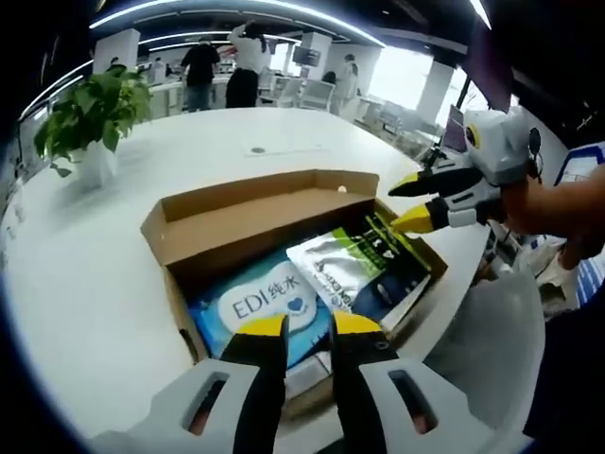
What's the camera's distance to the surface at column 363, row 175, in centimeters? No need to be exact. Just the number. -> 32
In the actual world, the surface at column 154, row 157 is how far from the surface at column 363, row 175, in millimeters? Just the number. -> 550
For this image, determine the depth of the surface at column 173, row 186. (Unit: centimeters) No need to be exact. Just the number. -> 35
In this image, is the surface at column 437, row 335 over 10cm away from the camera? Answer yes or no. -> Yes.
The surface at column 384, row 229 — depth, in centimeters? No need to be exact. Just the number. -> 27
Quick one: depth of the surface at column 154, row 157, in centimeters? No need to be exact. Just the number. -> 41
